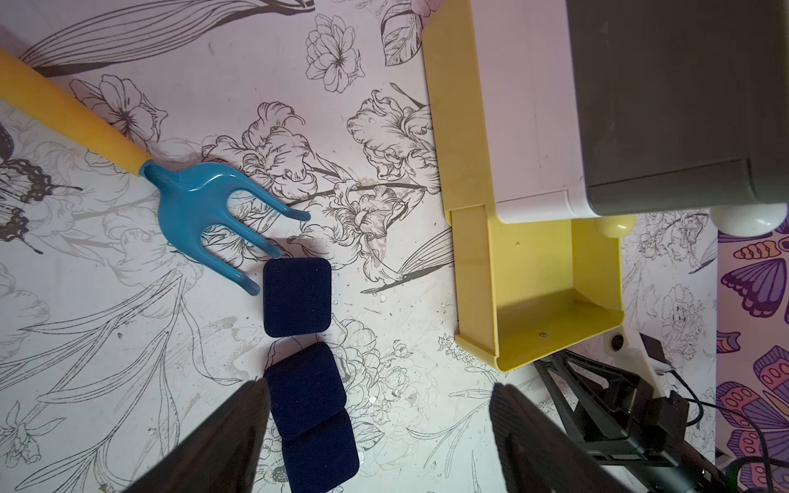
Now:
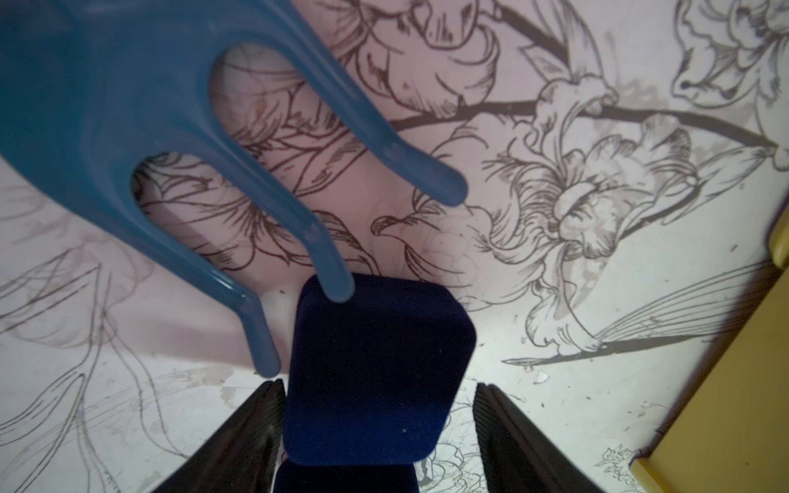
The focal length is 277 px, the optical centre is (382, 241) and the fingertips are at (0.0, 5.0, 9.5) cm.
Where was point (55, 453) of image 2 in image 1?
[146, 387]
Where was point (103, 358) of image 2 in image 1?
[178, 321]
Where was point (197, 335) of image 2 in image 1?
[221, 302]
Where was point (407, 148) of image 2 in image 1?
[294, 210]
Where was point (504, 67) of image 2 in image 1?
[319, 182]
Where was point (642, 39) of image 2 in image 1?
[361, 167]
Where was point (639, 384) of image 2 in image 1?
[432, 294]
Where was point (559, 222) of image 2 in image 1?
[359, 226]
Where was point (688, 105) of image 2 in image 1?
[386, 181]
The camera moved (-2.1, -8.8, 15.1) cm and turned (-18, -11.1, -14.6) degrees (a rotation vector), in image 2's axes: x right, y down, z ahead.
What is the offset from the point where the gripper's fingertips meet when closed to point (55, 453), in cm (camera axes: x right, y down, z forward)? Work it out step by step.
In image 1: (146, 387)
Lens distortion: small
Corrected for the turn = (146, 387) rotated by (18, 11.1, 14.6) degrees = (225, 234)
Parallax in y = 234 − 453 = -219 px
Pixels from centre = 234 − 241 = -7 px
Depth = (focal length × move down − pixels from centre × move ahead) / parallax = (277 × (-8.8) − (-7) × 15.1) / (-219) = (-2437.6 − (-105.7)) / (-219) = -2331.9 / (-219) = 10.6 cm
Right of the camera ≈ -12.5 cm
Down from the camera ≈ 7.7 cm
Offset = (right, down, depth) − fingertips = (-12.5, 7.7, 10.6) − (0.0, 5.0, 9.5) = (-12.5, 2.7, 1.1) cm
Between the fingers? no
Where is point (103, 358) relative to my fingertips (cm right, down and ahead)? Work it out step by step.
In image 1: (178, 321)
Lens distortion: small
Corrected for the turn = (178, 321) rotated by (18, 11.1, 14.6) degrees = (252, 188)
Parallax in y = 188 − 358 = -170 px
Pixels from centre = 188 − 241 = -53 px
Depth = (focal length × move down − pixels from centre × move ahead) / parallax = (277 × (-8.8) − (-53) × 15.1) / (-170) = (-2437.6 − (-800.3)) / (-170) = -1637.3 / (-170) = 9.6 cm
Right of the camera ≈ -9.6 cm
Down from the camera ≈ 3.8 cm
Offset = (right, down, depth) − fingertips = (-9.6, 3.8, 9.6) − (0.0, 5.0, 9.5) = (-9.6, -1.2, 0.1) cm
Between the fingers? no
